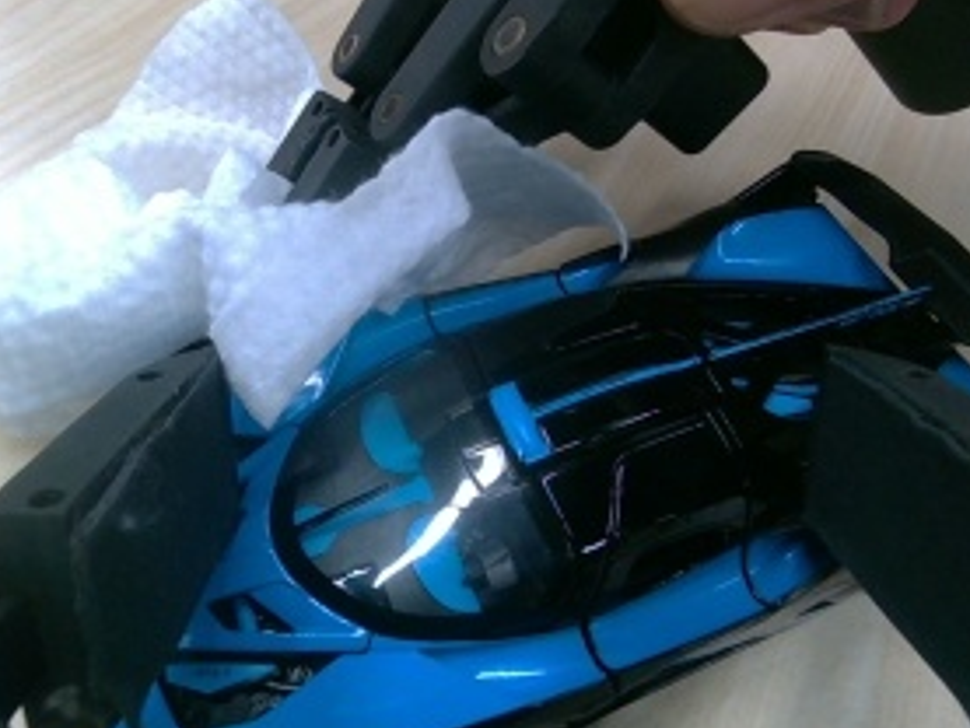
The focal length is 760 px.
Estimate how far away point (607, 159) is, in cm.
18.6
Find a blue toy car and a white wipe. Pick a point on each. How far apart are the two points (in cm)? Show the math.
Blue toy car: pixel (523, 540), depth: about 9.4 cm
White wipe: pixel (134, 250), depth: about 10.8 cm
Difference across the image: about 6.6 cm
Depth difference = 10.8 - 9.4 = 1.4 cm
Total distance = sqrt(difference across the image^2 + depth difference^2) = sqrt(6.6^2 + 1.4^2) = 6.7 cm
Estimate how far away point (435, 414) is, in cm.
10.4
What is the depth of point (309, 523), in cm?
9.8
